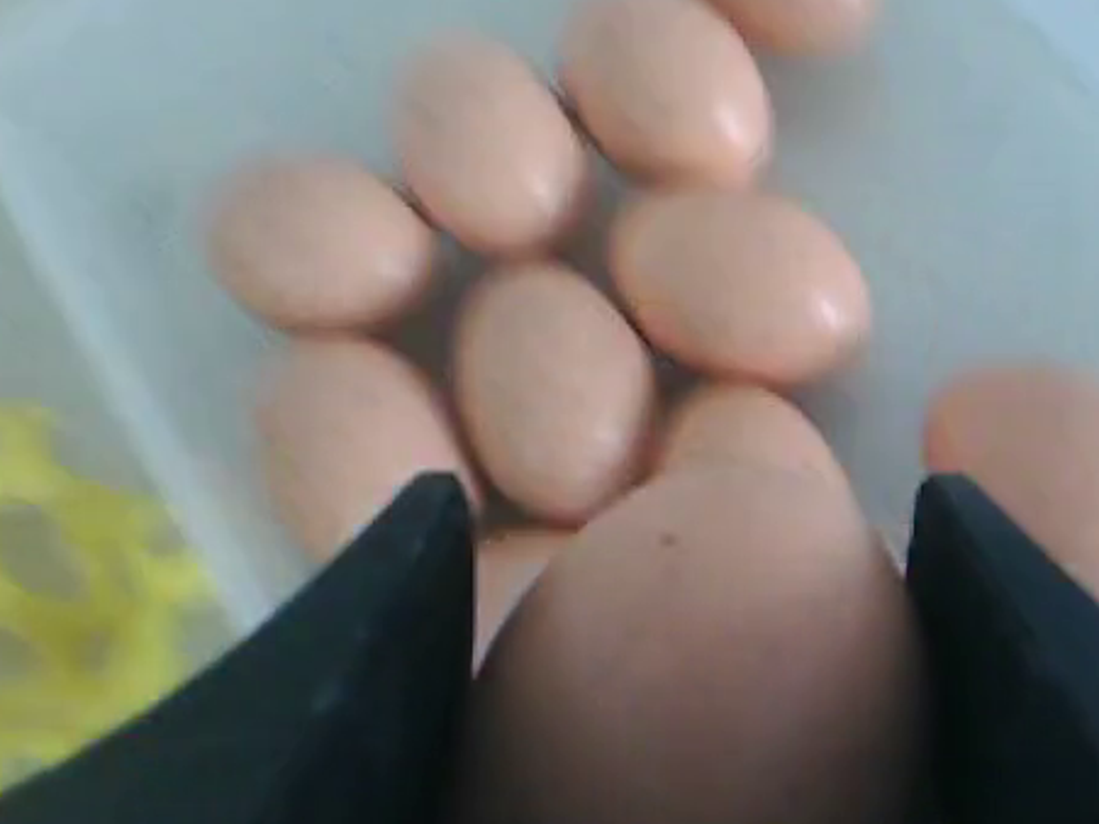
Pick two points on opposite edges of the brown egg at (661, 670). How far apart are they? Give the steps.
Real span ≈ 3.9 cm
Edges: (481, 670), (924, 670)
Apparent span = 924 - 481 = 443 px
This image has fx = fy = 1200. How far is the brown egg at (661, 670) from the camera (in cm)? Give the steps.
Depth = focal length * real span / apparent span = 1200 * 3.9 / 443 = 10.6 cm
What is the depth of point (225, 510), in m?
0.298
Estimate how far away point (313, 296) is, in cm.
27.2
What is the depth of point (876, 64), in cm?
32.4
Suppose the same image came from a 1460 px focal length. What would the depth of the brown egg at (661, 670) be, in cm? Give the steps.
Depth = focal length * real span / apparent span = 1460 * 3.9 / 443 = 12.9 cm
